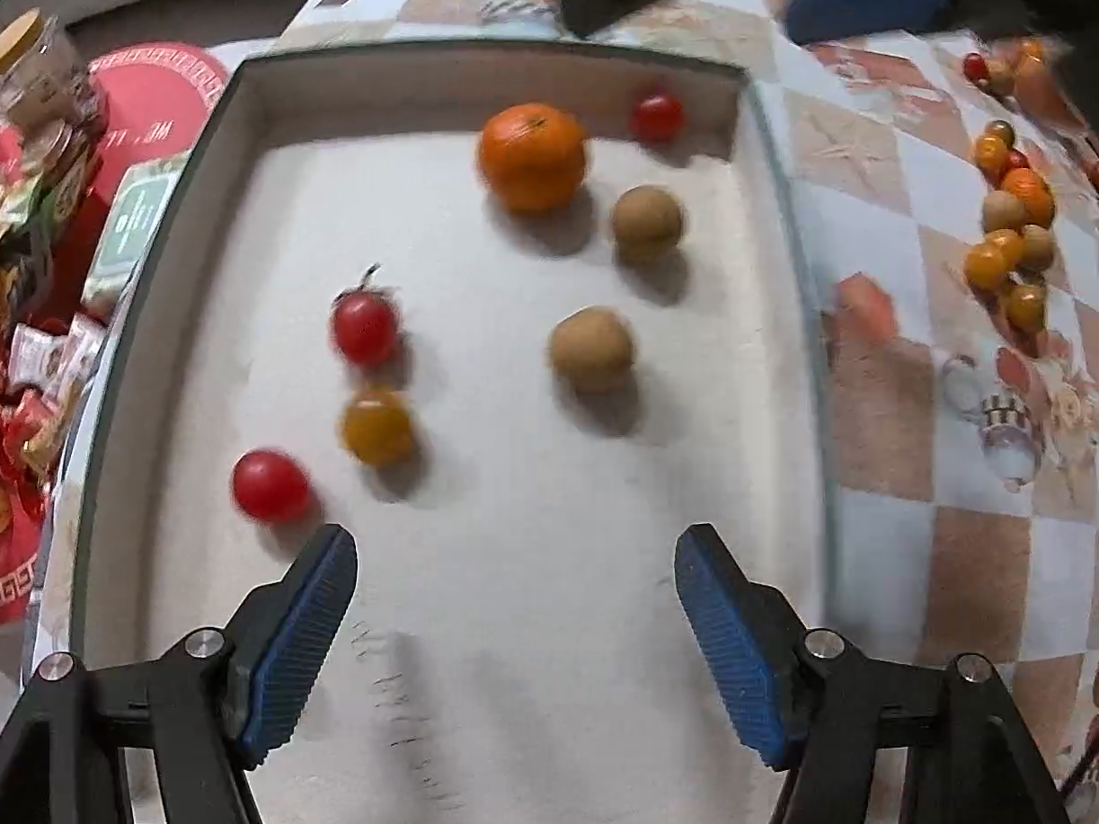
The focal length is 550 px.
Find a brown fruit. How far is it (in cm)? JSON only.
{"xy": [591, 346], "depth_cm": 15.0}
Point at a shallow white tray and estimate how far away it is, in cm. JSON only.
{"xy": [511, 752], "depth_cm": 13.2}
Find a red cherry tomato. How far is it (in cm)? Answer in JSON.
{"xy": [267, 484], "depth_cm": 13.9}
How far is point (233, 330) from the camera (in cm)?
17.7
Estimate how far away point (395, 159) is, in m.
0.200
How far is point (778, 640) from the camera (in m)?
0.072
